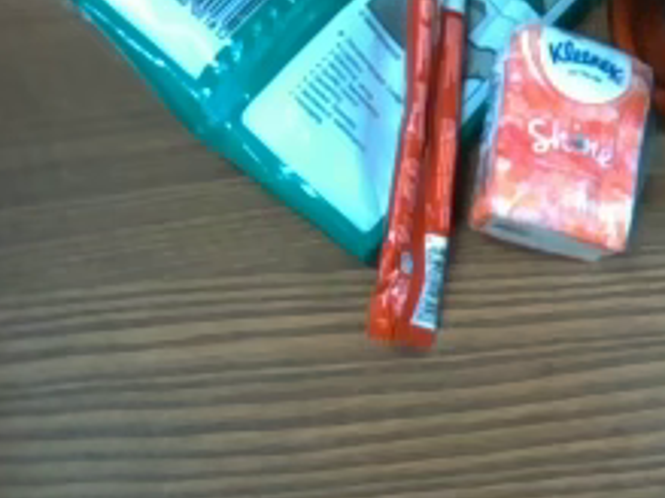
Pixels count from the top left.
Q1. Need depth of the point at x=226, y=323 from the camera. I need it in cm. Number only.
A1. 35.1

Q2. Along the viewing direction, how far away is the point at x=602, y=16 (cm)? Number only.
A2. 39.0

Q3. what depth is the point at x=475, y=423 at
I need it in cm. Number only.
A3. 34.7

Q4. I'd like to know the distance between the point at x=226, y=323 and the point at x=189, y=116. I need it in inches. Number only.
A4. 2.8

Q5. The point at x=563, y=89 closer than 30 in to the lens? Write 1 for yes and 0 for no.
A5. 1

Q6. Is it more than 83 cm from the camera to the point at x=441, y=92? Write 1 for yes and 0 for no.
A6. 0

